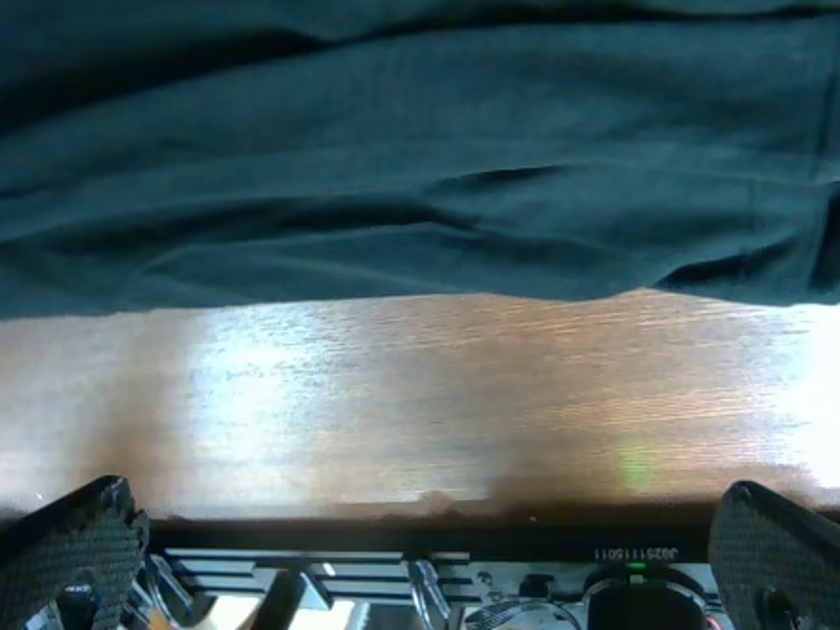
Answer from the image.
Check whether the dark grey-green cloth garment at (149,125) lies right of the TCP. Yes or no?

No

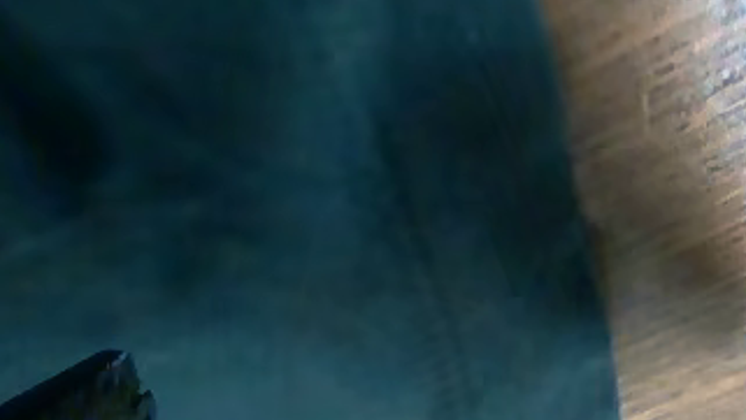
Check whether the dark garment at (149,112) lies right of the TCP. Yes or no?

No

